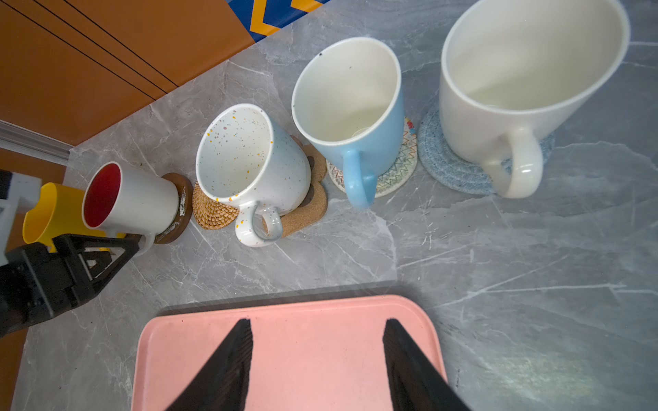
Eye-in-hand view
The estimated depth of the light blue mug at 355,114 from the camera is 235 mm.
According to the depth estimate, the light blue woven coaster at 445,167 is 225 mm from the camera.
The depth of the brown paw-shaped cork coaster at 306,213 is 274 mm.
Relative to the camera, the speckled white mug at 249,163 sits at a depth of 286 mm.
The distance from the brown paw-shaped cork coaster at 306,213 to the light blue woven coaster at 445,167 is 154 mm.
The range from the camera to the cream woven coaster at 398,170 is 242 mm.
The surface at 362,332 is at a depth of 222 mm.
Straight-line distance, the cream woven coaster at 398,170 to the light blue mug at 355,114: 71 mm.
